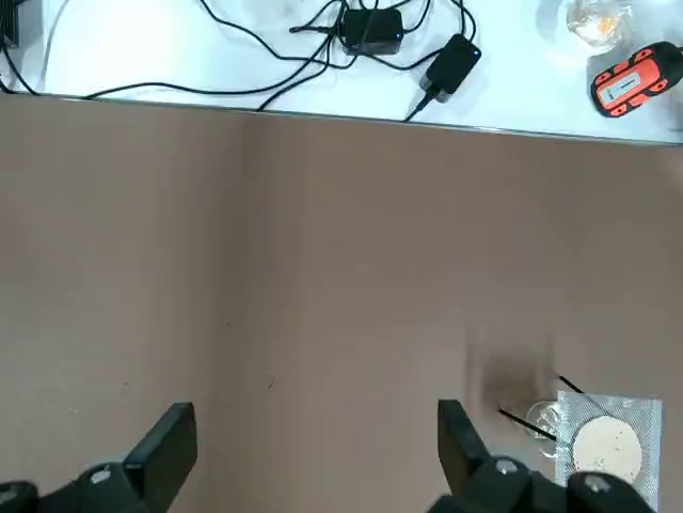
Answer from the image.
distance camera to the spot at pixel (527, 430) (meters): 0.584
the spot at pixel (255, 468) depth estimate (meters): 0.554
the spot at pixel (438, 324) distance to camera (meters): 0.587
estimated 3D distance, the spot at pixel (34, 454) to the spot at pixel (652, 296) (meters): 0.889
